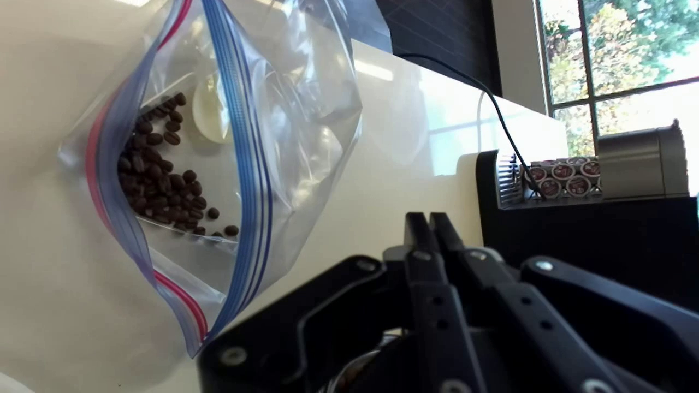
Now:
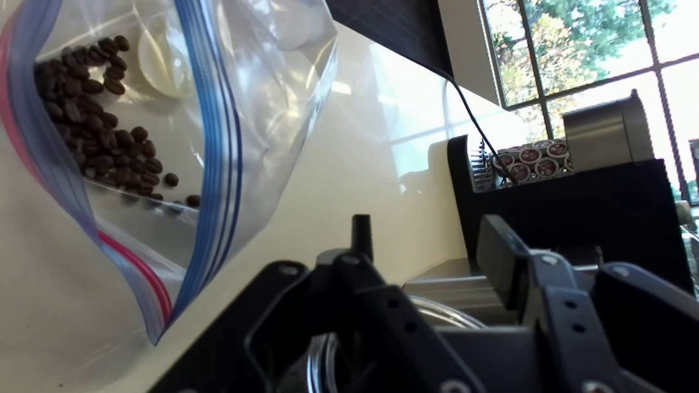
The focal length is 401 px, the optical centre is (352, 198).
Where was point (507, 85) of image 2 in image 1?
[558, 78]
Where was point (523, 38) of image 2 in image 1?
[580, 29]
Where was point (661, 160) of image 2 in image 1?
[694, 198]
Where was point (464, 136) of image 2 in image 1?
[495, 151]
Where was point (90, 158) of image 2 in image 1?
[150, 200]
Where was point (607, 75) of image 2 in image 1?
[669, 74]
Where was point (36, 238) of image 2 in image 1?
[106, 269]
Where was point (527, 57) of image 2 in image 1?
[581, 50]
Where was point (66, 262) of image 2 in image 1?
[127, 288]
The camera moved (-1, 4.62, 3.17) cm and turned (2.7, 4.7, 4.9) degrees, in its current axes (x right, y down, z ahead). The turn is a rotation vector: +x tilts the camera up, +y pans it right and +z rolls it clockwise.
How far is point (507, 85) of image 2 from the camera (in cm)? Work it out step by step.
Match in image 1: (558, 78)
Lens distortion: small
With the camera's turn undone = (558, 78) rotated by (-2.7, -4.7, -4.9) degrees = (506, 87)
Parallax in y = 87 - 85 = 2 px, too small to triangulate
Estimated depth ≈ 413.3 cm
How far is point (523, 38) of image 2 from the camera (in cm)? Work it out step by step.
Match in image 1: (580, 29)
Lens distortion: small
With the camera's turn undone = (580, 29) rotated by (-2.7, -4.7, -4.9) degrees = (521, 41)
Parallax in y = 41 - 38 = 3 px, too small to triangulate
Estimated depth ≈ 402.0 cm
